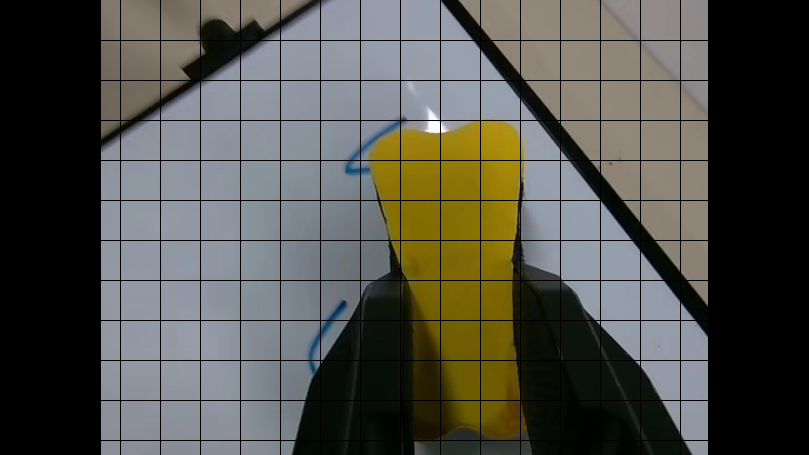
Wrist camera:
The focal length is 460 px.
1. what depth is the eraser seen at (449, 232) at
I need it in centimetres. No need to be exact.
10
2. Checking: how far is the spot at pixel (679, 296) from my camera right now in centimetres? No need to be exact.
14
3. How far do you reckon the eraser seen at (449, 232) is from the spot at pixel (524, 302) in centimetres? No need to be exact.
2
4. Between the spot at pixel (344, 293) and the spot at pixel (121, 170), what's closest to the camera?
spot at pixel (344, 293)
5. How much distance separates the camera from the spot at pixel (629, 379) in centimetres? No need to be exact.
7
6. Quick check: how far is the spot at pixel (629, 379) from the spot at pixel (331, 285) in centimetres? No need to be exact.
11
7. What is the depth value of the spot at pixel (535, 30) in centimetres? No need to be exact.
18
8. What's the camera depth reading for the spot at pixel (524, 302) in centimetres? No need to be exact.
9
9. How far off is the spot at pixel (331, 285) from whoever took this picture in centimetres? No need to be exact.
16
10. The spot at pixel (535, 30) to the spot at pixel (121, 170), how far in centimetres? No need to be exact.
17
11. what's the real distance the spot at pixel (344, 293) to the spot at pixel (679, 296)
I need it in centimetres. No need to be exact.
11
